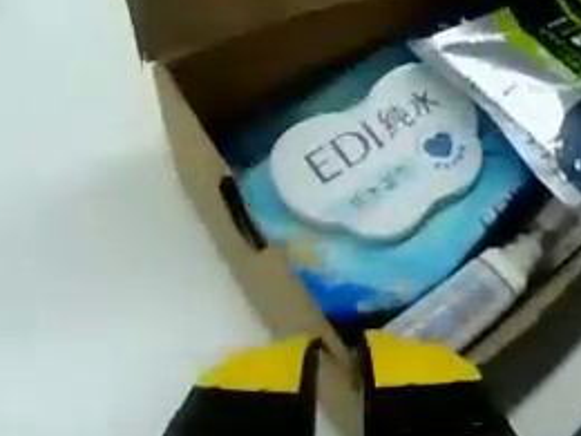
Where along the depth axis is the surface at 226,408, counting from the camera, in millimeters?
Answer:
86 millimeters
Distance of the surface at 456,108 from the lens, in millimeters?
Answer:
225 millimeters
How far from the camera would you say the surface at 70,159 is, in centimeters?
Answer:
26.0 centimeters
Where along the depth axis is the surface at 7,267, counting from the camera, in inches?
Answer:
8.8 inches
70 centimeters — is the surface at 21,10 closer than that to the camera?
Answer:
yes
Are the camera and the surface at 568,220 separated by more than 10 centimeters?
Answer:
yes
